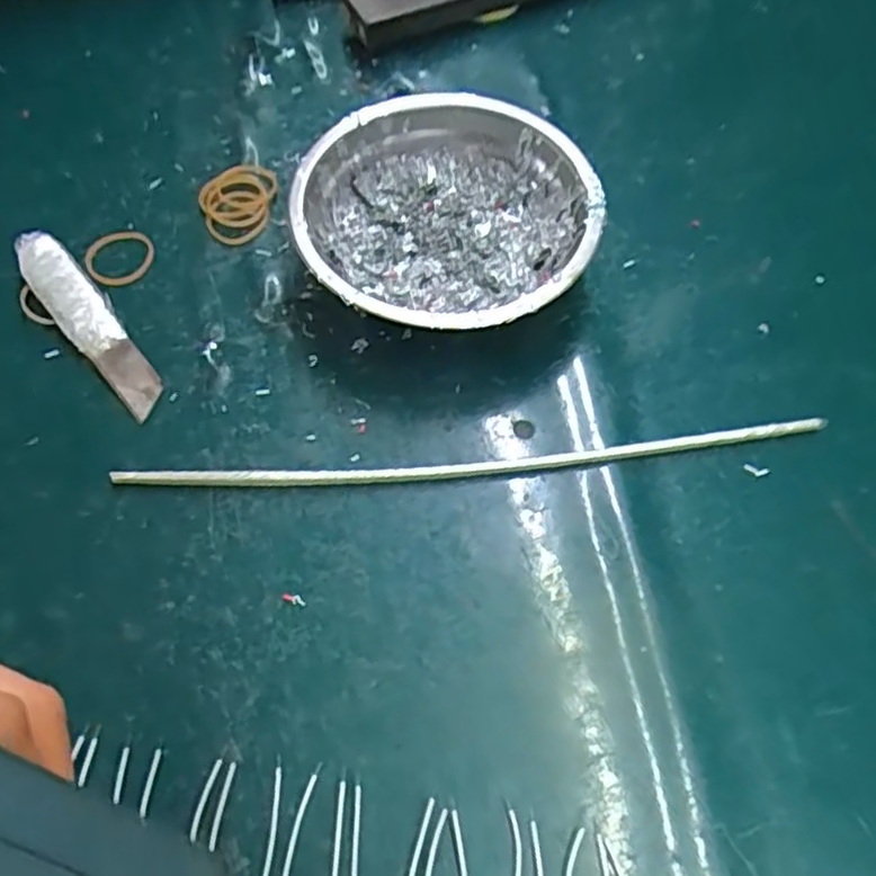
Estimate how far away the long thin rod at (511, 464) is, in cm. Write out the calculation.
Edges: (125, 482), (822, 428)
Actual span ≈ 27.7 cm
Span in pixels = √((822 - 125)² + (482 - 428)²) = 699 px
Focal length ≈ 760 px
Distance from the camera = focal length × actual span / span in pixels = 760 × 27.7 / 699 = 30.1 cm
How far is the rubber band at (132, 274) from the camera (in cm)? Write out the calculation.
Edges: (83, 258), (154, 258)
Actual span ≈ 3.3 cm
Span in pixels = 154 - 83 = 71 px
Distance from the camera = focal length × actual span / span in pixels = 760 × 3.3 / 71 = 35.3 cm
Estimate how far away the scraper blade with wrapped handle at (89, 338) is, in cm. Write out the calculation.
Edges: (19, 235), (155, 406)
Actual span ≈ 9.4 cm
Span in pixels = √((155 - 19)² + (406 - 235)²) = 218 px
Distance from the camera = focal length × actual span / span in pixels = 760 × 9.4 / 218 = 32.8 cm
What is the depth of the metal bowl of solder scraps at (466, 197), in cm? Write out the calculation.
Edges: (288, 211), (605, 211)
Actual span ≈ 13.8 cm
Span in pixels = 605 - 288 = 317 px
Distance from the camera = focal length × actual span / span in pixels = 760 × 13.8 / 317 = 33.1 cm
